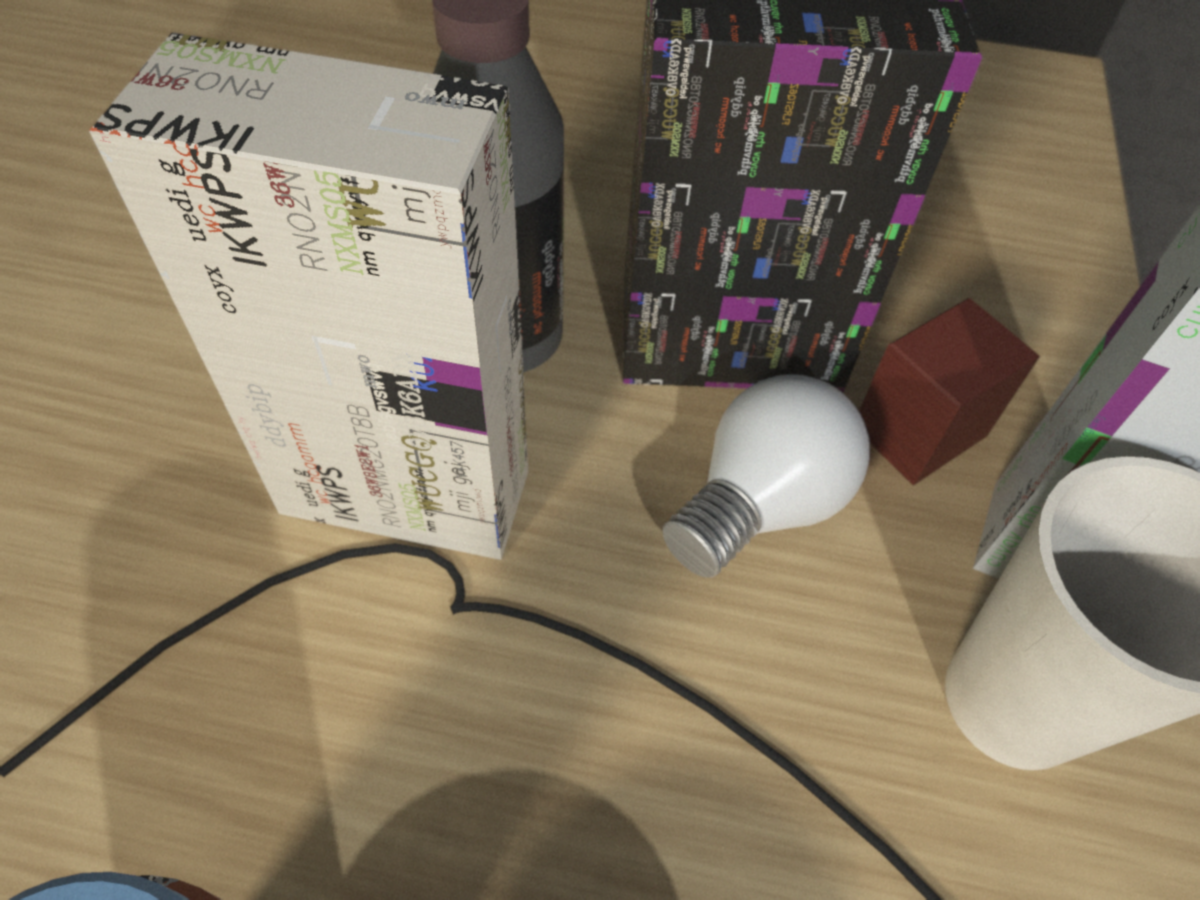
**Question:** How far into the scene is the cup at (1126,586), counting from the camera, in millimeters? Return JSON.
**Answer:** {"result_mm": 292}

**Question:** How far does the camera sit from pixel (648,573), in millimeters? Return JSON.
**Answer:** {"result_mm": 348}

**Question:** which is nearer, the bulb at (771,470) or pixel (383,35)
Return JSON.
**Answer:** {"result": "bulb at (771,470)"}

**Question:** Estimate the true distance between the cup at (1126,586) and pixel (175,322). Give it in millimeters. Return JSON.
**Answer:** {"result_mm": 386}

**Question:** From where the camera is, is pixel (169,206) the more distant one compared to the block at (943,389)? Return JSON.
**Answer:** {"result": false}

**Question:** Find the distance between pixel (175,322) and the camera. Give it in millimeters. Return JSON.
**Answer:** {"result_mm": 409}

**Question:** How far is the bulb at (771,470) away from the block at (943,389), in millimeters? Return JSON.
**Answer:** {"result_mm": 72}

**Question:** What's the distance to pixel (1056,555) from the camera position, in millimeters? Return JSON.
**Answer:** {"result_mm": 292}

